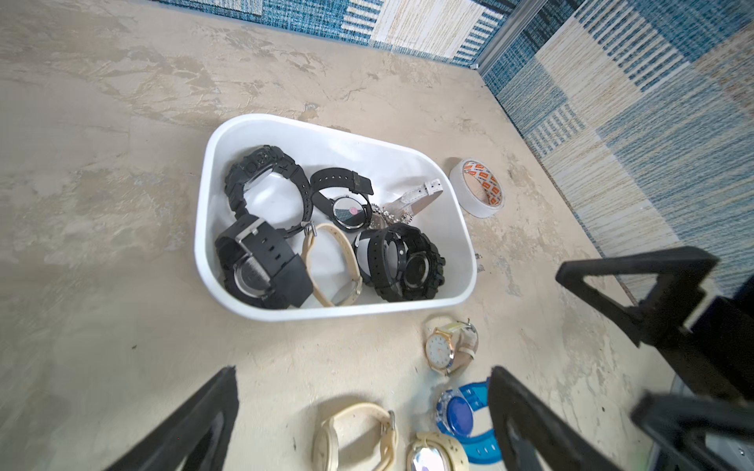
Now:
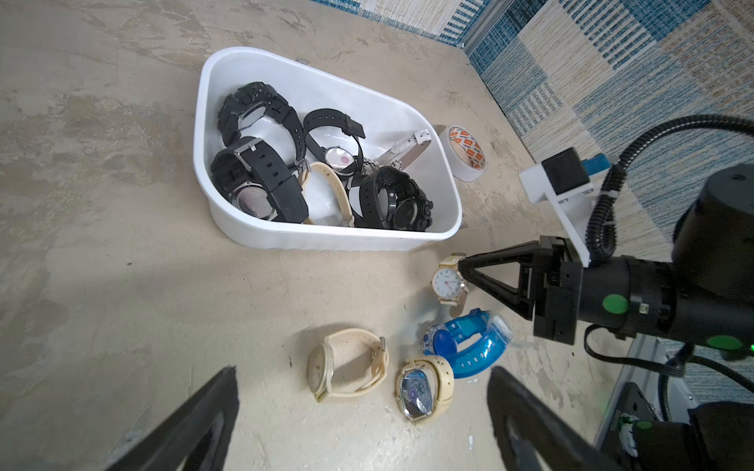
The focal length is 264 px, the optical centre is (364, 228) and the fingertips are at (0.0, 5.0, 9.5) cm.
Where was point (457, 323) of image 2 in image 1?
[473, 389]
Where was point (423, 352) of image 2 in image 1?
[436, 424]
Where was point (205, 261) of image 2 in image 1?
[210, 336]
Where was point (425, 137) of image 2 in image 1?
[437, 188]
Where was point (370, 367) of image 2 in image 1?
[379, 444]
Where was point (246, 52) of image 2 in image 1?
[252, 120]
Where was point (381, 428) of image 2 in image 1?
out of view
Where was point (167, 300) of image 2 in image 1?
[169, 384]
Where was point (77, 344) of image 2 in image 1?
[79, 441]
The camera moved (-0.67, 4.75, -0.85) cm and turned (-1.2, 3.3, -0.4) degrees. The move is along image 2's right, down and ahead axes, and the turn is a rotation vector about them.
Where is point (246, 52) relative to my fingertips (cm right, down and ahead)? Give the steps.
In image 1: (252, 120)
Lens distortion: small, but non-square pixels can throw off triangulation
Depth: about 21.6 cm
Right of the camera: about -9.6 cm
Down from the camera: about -13.5 cm
Offset = (right, down, depth) - fingertips = (-9.6, -13.5, 21.6) - (0.0, 5.0, 9.5) = (-9.6, -18.5, 12.1) cm
Between the fingers? no
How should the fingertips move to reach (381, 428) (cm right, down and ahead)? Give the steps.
In image 1: out of view, so can't triangulate
Depth: about 21.1 cm
Right of the camera: about 1.4 cm
Down from the camera: about 15.0 cm
Offset = (right, down, depth) - fingertips = (1.4, 15.0, 21.1) - (0.0, 5.0, 9.5) = (1.4, 10.0, 11.6) cm
Between the fingers? no
